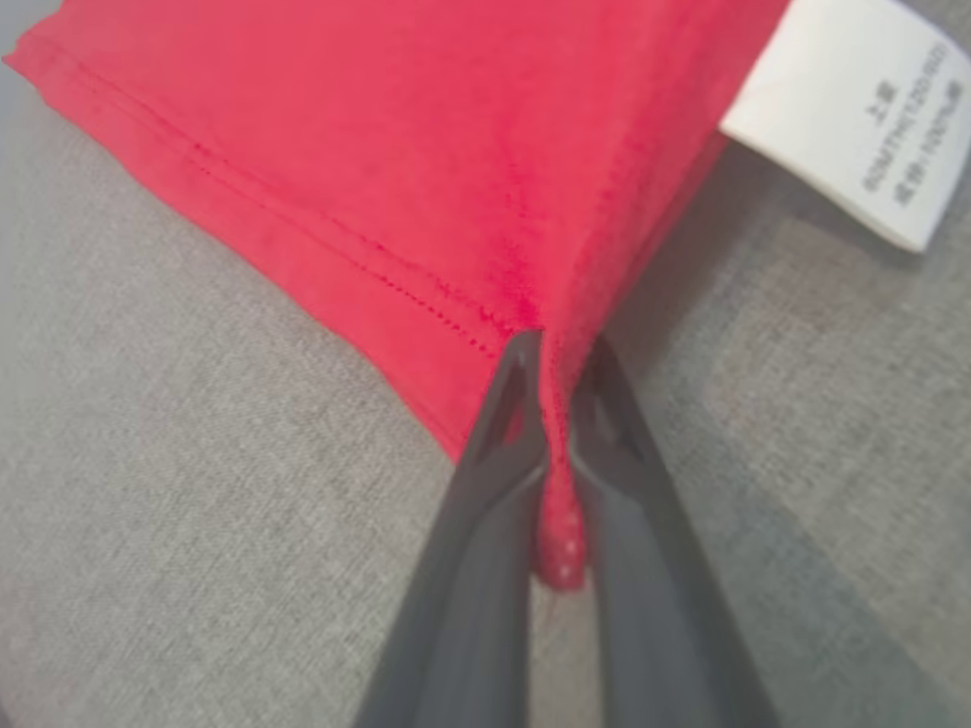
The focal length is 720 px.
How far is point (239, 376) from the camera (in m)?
0.152
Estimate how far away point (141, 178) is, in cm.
18.9
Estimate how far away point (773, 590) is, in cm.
10.0
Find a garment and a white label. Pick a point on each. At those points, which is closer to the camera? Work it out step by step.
Garment: pixel (454, 8), depth ≈ 15.5 cm
White label: pixel (855, 104), depth ≈ 9.4 cm
Comparison: 9.4 < 15.5
Closer to the camera: white label
